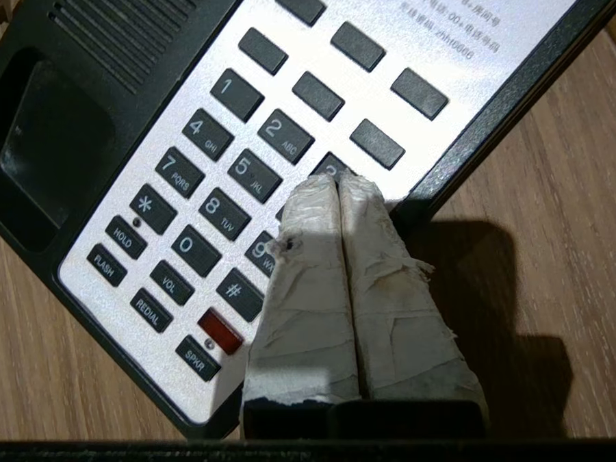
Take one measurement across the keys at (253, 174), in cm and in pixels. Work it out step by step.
True size ≈ 1.5 cm
Opposite edges: (236, 160), (273, 192)
Size in pixels = sqrt((273 - 236)^2 + (192 - 160)^2) = 49 px
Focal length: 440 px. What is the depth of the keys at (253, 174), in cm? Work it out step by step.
Depth = focal length * true size / size in pixels = 440 * 1.5 / 49 = 13.5 cm
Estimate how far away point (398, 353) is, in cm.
7.4
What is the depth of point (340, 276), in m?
0.085
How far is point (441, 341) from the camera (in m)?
0.075
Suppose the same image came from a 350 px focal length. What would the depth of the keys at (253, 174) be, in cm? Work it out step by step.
Depth = focal length * true size / size in pixels = 350 * 1.5 / 49 = 10.7 cm
